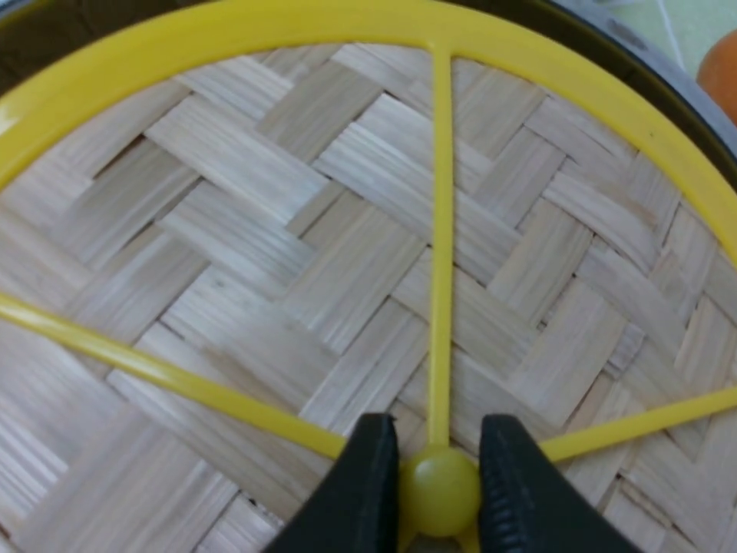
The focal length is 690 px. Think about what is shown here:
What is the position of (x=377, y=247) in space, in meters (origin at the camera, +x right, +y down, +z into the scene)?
(0.002, -0.005, 0.128)

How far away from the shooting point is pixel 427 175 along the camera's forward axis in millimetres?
134

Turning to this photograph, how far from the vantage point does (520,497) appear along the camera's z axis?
0.285 feet

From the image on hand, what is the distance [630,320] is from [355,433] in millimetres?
60

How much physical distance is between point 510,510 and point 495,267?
2.04 inches

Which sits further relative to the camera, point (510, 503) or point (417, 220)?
point (417, 220)

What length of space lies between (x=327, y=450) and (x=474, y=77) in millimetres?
82

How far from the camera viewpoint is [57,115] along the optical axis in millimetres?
128

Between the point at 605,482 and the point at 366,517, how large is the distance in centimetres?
5.7

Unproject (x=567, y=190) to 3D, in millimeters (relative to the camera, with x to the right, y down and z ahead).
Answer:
(41, -18, 141)

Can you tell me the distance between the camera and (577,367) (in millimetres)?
125

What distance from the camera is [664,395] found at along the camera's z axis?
13.0 centimetres

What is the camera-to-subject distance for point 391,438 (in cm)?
10.5

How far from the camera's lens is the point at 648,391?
12.9 centimetres

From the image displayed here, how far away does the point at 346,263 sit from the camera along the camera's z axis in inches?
4.96

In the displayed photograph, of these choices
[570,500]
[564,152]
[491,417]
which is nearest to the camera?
[570,500]

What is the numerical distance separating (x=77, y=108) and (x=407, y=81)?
0.062 m

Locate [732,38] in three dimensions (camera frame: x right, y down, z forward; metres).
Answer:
(0.124, -0.082, 0.234)

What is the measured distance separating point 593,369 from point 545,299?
0.015 meters

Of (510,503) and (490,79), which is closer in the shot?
(510,503)

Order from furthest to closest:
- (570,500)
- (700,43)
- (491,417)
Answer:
1. (700,43)
2. (491,417)
3. (570,500)

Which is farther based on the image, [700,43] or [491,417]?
[700,43]

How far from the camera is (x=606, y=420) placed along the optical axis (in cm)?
12.3
